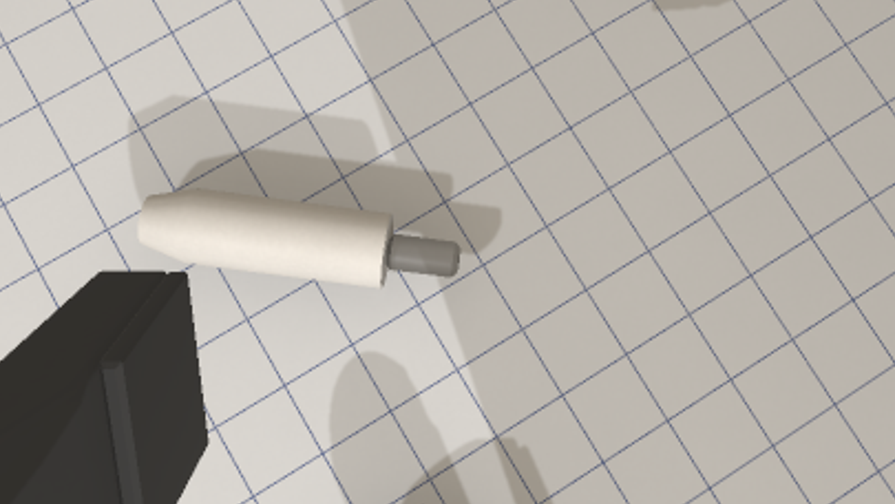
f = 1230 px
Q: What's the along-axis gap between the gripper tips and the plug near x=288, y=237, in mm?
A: 63
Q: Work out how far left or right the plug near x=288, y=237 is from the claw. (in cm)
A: 4.4 to the left
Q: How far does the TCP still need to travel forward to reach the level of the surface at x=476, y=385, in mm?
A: 64
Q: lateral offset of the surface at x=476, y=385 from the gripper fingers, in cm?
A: 1.7 to the left
